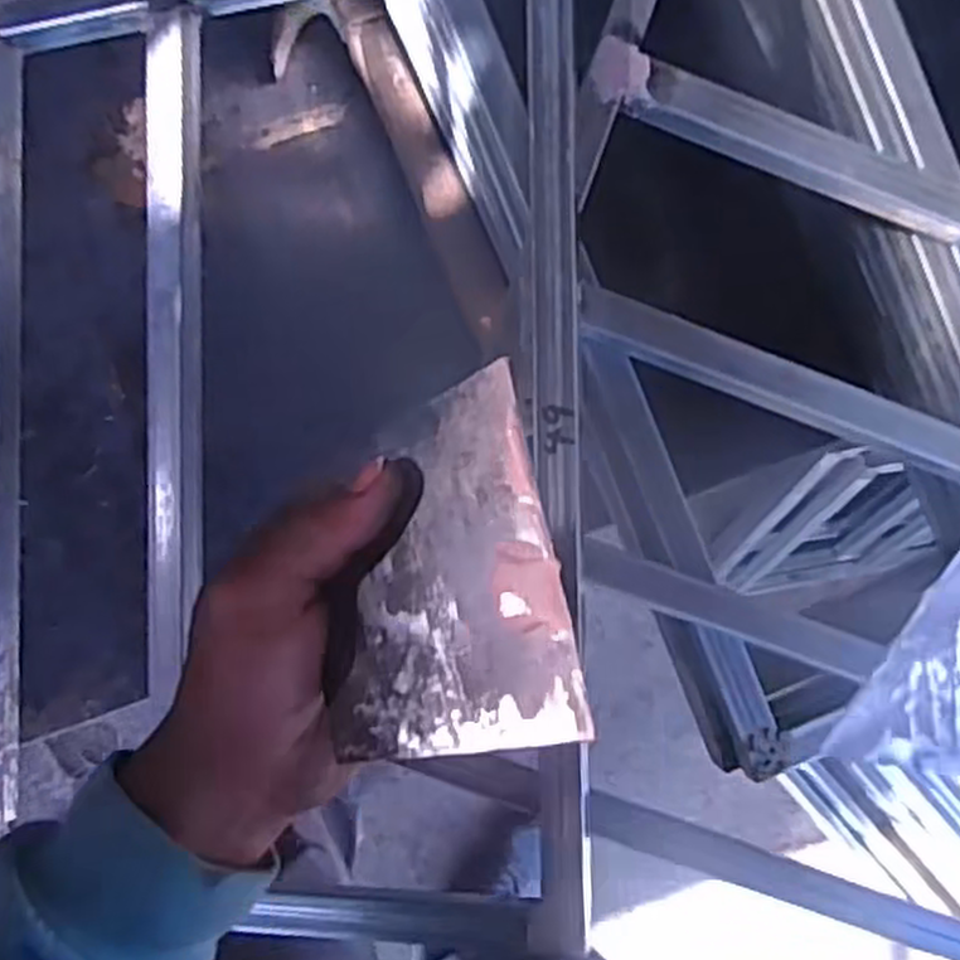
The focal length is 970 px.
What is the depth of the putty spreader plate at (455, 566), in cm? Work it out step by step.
Opposite edges: (496, 359), (572, 745)
True size ~ 12.8 cm
Apparent size = sqrt((572 - 496)**2 + (745 - 359)**2) = 393 px
Distance from the camera = focal length * true size / apparent size = 970 * 12.8 / 393 = 31.6 cm
